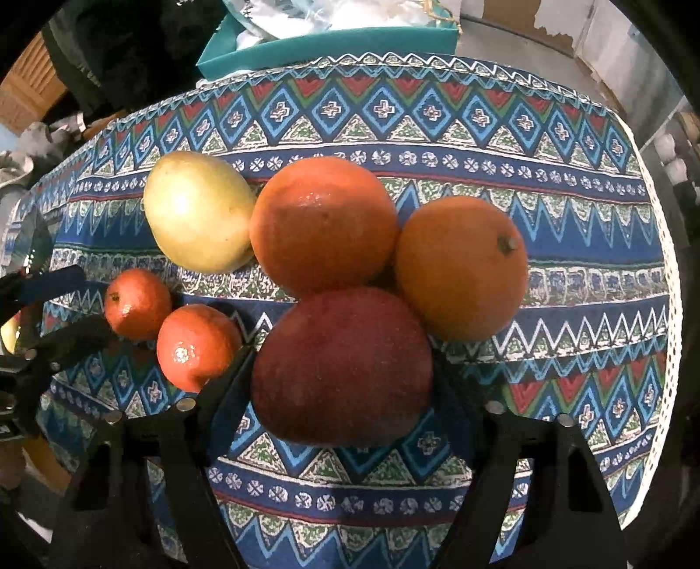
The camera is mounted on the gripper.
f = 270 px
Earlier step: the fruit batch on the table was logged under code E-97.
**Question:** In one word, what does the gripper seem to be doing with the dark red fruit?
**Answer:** Grasping

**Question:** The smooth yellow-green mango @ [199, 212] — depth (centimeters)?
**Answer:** 10.9 centimetres.

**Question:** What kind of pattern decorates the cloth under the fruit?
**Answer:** Zigzags, diamonds and triangles

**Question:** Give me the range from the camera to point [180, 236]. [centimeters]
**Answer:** I'd say 11.2 centimetres.

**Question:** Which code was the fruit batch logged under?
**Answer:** The fruit batch was logged under code E-97.

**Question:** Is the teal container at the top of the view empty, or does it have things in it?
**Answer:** It has things in it

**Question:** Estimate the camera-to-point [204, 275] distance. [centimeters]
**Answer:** 15.8 centimetres from the camera.

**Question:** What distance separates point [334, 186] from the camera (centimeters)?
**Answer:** It's about 10.3 centimetres away.

